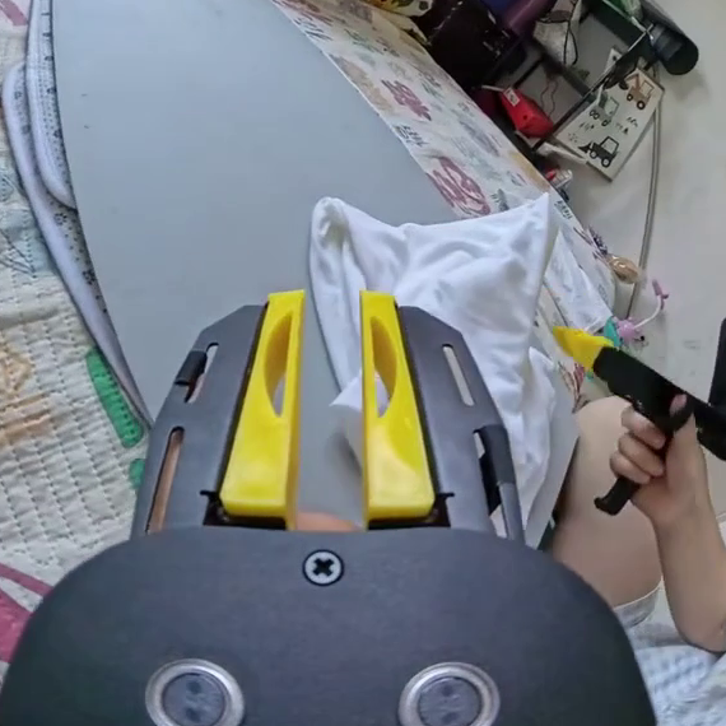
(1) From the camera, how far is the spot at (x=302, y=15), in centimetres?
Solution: 60.0
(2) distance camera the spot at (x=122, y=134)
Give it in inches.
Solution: 8.7
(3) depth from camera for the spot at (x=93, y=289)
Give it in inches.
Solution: 7.4
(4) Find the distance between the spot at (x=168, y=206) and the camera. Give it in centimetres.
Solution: 23.4
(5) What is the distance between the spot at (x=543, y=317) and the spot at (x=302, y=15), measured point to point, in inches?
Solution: 35.7
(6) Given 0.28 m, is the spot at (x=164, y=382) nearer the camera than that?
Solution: yes
